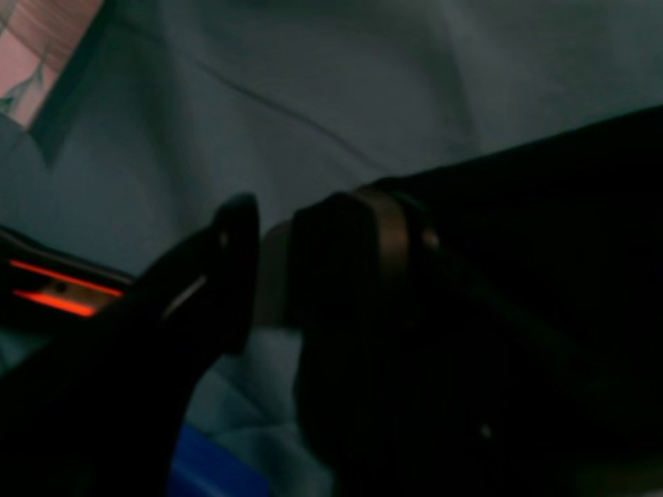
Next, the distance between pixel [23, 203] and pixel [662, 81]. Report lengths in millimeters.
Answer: The distance is about 334 mm.
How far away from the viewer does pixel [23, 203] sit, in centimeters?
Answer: Roughly 20.0 cm.
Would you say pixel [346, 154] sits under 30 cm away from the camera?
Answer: Yes
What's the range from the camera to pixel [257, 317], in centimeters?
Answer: It's 19.4 cm away.
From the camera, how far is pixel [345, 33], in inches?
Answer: Roughly 7.5 in.
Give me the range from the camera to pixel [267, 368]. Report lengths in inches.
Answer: The camera is 7.7 in from pixel [267, 368].
